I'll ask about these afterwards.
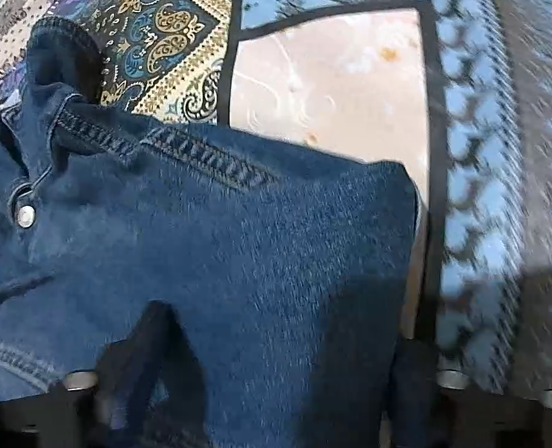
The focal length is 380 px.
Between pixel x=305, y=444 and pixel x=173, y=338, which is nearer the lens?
Pixel x=305, y=444.
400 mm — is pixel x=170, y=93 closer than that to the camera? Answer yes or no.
Yes.
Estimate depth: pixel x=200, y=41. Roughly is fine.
183 mm.
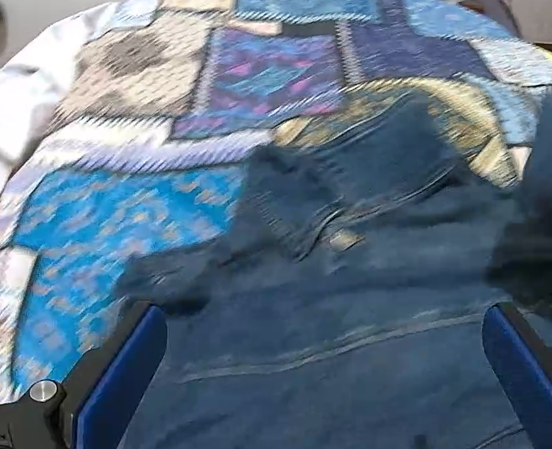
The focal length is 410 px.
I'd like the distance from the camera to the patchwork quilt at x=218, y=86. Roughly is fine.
523 mm.
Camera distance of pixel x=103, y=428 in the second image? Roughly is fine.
75 mm.
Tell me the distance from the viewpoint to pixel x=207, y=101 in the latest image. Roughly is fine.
499 mm.
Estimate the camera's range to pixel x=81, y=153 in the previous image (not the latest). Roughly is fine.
183 mm.
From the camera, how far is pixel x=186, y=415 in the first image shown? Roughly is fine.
103 mm.
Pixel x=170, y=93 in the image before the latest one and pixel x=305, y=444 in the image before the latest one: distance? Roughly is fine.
171 mm.
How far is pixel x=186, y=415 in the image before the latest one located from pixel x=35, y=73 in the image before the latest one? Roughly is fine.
195 mm.
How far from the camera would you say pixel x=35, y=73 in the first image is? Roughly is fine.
170 mm.
